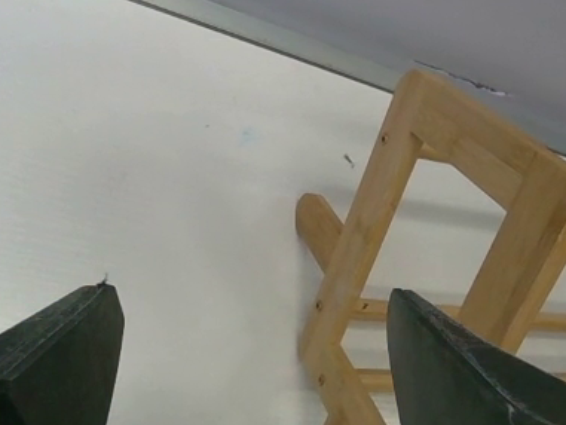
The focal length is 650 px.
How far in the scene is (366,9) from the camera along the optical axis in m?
0.505

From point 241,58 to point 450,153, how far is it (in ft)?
0.735

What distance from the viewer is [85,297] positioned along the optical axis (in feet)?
0.428

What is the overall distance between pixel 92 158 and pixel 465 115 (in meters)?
0.238

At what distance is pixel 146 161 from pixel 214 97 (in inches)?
2.92

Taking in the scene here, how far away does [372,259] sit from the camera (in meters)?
0.385

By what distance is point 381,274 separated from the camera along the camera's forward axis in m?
0.485

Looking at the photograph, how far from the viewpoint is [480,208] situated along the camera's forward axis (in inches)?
21.44

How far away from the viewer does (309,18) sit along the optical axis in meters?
0.515

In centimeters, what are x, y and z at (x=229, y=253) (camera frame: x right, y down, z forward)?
(-3.7, 2.8, 43.8)

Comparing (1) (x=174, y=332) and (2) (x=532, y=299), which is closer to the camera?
(2) (x=532, y=299)

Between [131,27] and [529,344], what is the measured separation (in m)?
0.398

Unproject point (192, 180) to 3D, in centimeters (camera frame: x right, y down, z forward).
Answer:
(-6.2, -2.2, 44.2)

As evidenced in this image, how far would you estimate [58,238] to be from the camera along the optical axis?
394mm

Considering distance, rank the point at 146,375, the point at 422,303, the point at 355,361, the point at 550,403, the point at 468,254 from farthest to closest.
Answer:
1. the point at 468,254
2. the point at 355,361
3. the point at 146,375
4. the point at 422,303
5. the point at 550,403

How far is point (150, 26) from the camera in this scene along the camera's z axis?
463mm

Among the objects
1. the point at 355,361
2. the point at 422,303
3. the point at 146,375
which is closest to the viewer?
the point at 422,303

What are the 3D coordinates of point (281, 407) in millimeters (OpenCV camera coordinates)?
(-1, 129, 424)

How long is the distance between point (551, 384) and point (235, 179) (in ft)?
1.241

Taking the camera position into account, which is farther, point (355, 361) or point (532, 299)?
point (355, 361)

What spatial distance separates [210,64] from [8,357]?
40.0 centimetres

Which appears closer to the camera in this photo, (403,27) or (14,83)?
(14,83)

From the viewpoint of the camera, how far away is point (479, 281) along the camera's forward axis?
28.2 cm
